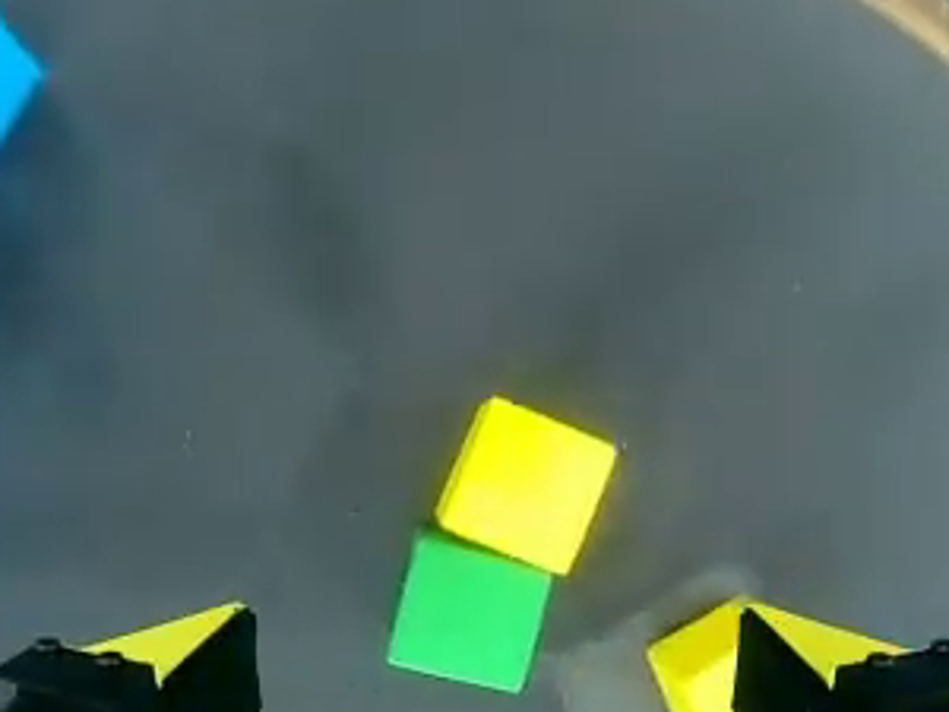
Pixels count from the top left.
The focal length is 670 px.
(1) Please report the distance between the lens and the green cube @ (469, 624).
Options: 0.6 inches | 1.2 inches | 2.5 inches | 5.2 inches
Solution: 5.2 inches
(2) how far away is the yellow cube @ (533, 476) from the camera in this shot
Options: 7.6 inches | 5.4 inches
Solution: 5.4 inches
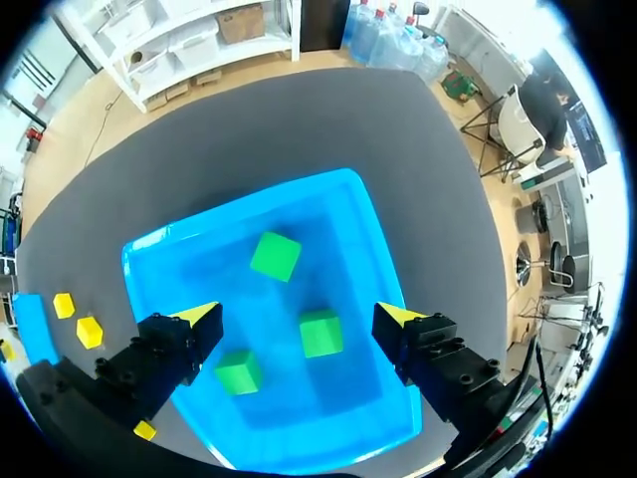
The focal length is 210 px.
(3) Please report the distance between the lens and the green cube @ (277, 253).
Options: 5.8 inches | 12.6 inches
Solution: 5.8 inches
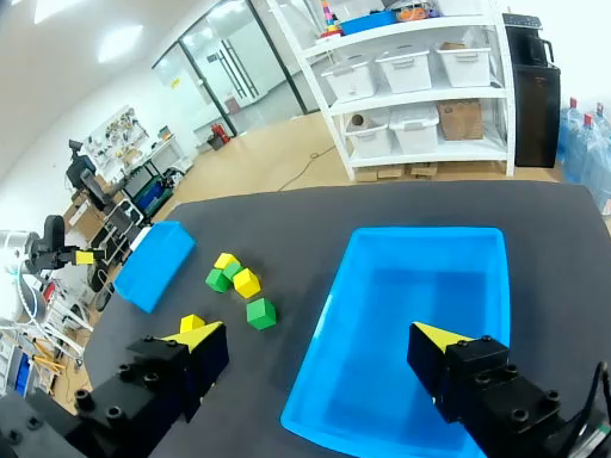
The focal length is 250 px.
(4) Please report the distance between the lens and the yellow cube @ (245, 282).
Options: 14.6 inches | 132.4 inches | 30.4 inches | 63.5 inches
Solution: 14.6 inches
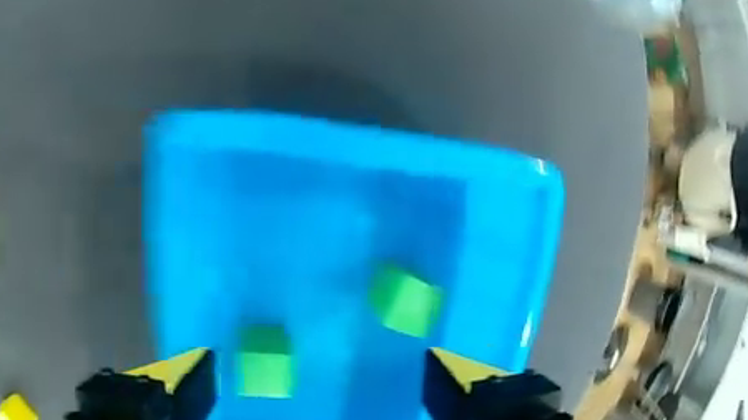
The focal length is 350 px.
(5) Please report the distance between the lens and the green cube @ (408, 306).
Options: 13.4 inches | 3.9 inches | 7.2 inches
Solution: 7.2 inches
